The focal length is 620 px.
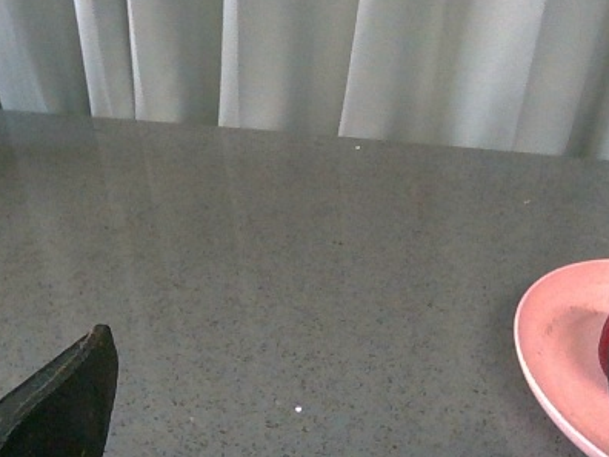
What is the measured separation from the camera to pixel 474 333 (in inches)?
18.11

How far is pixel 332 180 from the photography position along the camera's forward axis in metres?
0.668

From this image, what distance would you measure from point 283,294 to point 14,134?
47.4cm

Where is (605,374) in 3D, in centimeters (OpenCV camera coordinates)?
(19.9, 9.7, 40.6)

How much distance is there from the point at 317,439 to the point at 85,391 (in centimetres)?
31.2

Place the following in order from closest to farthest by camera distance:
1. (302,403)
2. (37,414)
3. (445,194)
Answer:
(37,414), (302,403), (445,194)

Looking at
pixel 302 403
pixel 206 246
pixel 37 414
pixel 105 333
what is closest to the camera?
pixel 37 414

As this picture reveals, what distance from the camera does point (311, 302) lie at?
0.491 m

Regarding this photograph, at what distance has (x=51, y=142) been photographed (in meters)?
0.751

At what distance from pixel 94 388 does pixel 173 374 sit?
346mm

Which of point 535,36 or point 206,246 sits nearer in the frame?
point 206,246

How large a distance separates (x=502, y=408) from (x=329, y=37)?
470 millimetres

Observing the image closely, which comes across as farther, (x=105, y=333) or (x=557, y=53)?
(x=557, y=53)

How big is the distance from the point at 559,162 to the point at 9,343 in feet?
1.968

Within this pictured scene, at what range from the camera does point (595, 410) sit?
396mm

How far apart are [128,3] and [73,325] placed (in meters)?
0.399

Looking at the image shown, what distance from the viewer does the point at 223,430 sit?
384 mm

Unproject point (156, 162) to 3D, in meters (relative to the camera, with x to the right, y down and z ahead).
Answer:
(-0.171, -0.076, 0.707)

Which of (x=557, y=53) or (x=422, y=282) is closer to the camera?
(x=422, y=282)

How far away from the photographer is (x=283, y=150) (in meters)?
0.736

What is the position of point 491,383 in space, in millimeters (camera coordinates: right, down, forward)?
(127, 106, 418)

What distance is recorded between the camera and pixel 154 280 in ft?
1.687

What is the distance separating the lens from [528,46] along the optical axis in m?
0.650
